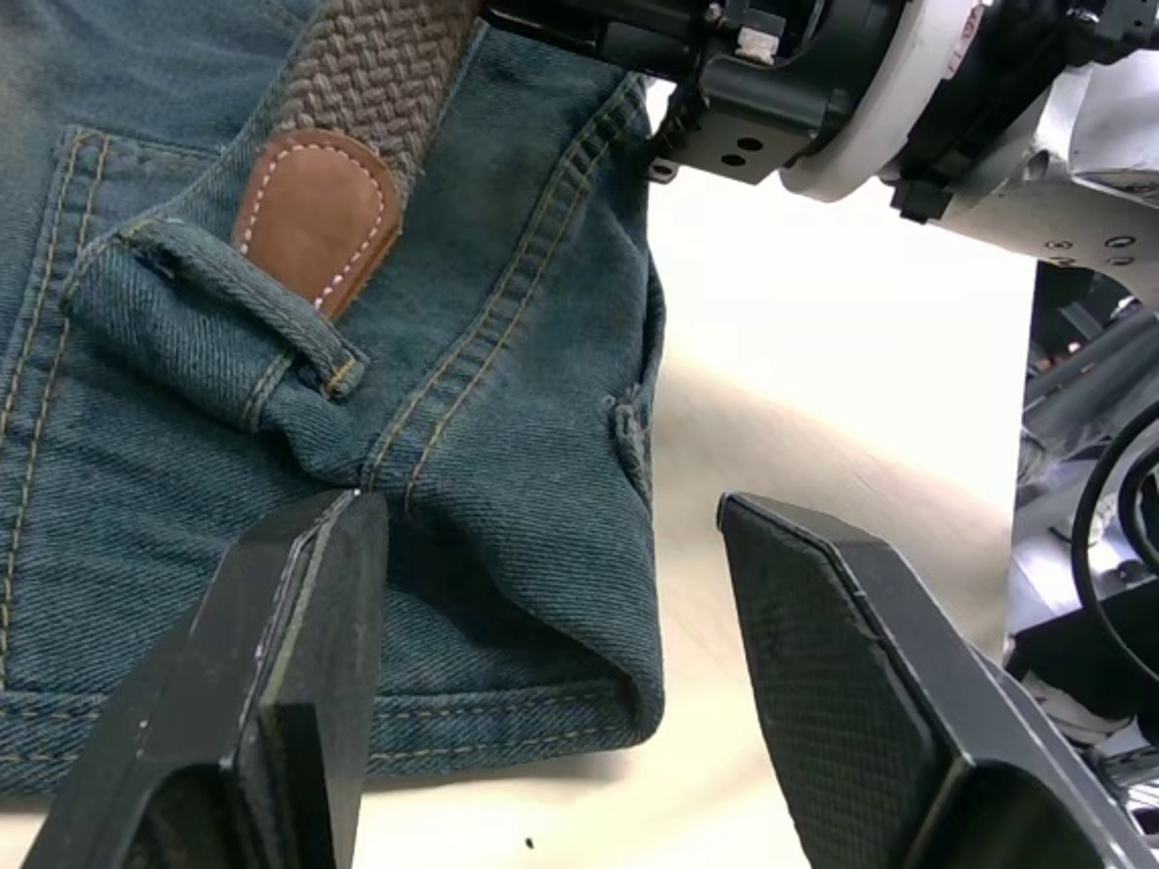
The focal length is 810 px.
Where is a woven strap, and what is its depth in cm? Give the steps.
Position in the image: (373, 75)
Edges: (302, 45), (444, 100)
Apparent span = √((444 − 302)² + (100 − 45)²) = 152 px
Physical span ≈ 3.1 cm
Depth = focal length × physical span / apparent span = 810 × 3.1 / 152 = 16.5 cm
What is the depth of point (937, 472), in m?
0.27
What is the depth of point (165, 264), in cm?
15.5
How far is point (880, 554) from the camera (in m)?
0.07
